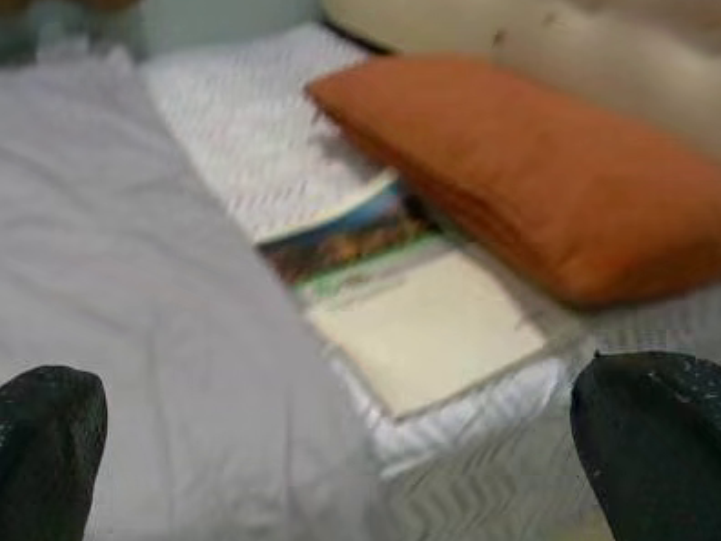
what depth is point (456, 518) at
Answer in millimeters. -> From the viewpoint of this photo, point (456, 518) is 573 mm away.
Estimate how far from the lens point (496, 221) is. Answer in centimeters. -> Looking through the camera, point (496, 221) is about 63.3 cm away.
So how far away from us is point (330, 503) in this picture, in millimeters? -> Point (330, 503) has a depth from the camera of 492 mm.
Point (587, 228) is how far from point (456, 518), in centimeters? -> Measured point to point, point (456, 518) and point (587, 228) are 24.5 cm apart.
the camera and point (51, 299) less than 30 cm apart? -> nope
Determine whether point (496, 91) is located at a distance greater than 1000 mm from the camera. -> nope
